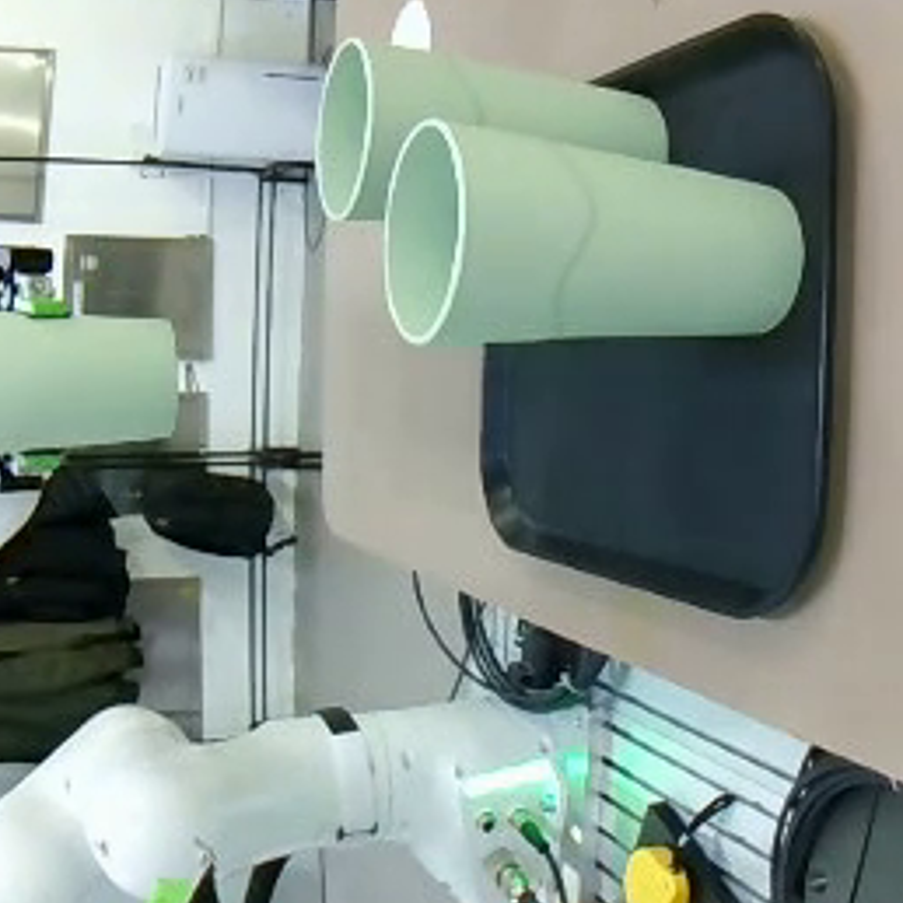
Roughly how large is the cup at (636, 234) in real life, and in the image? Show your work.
Real span ≈ 17.1 cm
Opposite edges: (386, 234), (799, 234)
Span in the image = 799 − 386 = 413 px
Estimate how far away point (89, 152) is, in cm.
404.1
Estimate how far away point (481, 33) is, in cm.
82.0
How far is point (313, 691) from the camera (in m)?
4.400
